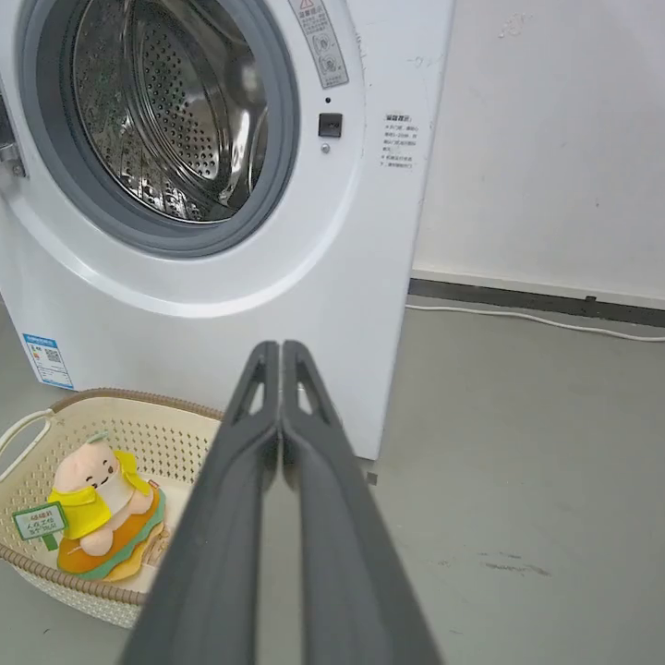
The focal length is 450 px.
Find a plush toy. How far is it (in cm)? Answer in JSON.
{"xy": [113, 504], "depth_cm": 51.9}
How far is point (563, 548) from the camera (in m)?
0.577
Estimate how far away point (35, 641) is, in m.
0.502
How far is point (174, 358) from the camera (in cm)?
66.7
